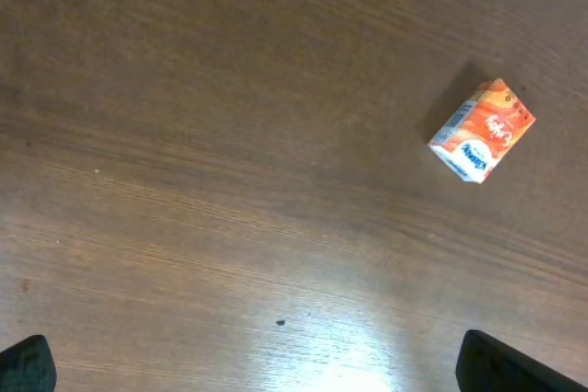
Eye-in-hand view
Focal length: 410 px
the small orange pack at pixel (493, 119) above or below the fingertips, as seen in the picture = Above
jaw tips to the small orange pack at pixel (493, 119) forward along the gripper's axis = 273 mm
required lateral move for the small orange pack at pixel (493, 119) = Right
